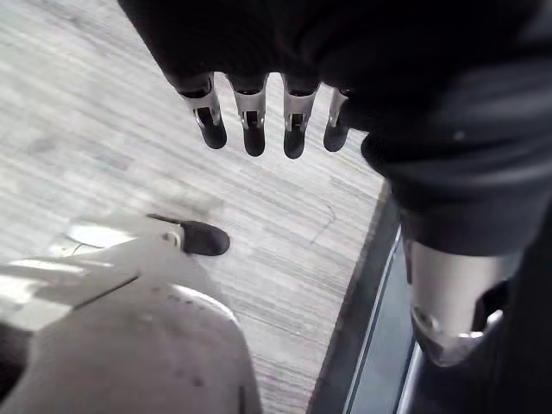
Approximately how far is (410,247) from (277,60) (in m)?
0.07

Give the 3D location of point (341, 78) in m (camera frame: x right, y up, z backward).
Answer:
(0.014, 0.033, -0.063)

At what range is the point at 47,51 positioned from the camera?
532mm

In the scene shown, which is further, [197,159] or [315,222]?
[315,222]

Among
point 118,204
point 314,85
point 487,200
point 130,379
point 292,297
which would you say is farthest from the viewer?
point 292,297

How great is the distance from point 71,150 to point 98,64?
0.20 metres

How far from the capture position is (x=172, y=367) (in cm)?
9.6

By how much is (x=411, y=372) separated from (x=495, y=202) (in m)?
0.60

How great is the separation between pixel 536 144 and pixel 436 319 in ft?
0.20

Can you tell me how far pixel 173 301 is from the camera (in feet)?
0.43

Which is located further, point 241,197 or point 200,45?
point 241,197

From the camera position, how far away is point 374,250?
2.087ft

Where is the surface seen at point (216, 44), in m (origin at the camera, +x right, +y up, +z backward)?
(-0.019, 0.050, -0.077)

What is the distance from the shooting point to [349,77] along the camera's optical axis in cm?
6.1

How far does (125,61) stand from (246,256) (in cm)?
50.4

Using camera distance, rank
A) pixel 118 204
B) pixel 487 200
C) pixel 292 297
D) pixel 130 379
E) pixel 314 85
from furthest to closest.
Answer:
pixel 292 297 → pixel 118 204 → pixel 314 85 → pixel 130 379 → pixel 487 200

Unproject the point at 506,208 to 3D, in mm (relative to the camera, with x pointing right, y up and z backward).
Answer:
(52, 1, -61)

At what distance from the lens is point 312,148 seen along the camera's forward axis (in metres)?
0.67

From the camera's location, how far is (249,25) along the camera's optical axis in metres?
0.07

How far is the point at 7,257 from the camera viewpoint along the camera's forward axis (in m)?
0.49

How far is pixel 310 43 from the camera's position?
0.202 ft

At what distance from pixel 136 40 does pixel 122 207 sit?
373 millimetres

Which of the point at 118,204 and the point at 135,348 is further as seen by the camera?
the point at 118,204
